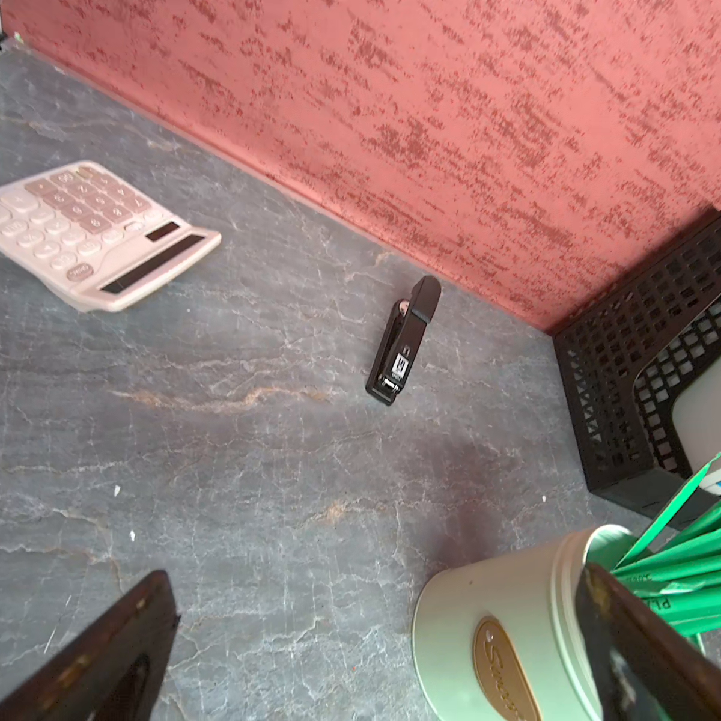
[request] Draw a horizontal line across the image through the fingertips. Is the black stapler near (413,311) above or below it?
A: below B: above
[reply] B
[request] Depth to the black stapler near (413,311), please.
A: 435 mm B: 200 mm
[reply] A
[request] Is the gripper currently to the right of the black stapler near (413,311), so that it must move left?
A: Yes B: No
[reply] B
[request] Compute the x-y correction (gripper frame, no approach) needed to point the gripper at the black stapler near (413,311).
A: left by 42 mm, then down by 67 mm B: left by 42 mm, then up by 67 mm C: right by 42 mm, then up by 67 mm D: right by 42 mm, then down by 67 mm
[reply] D
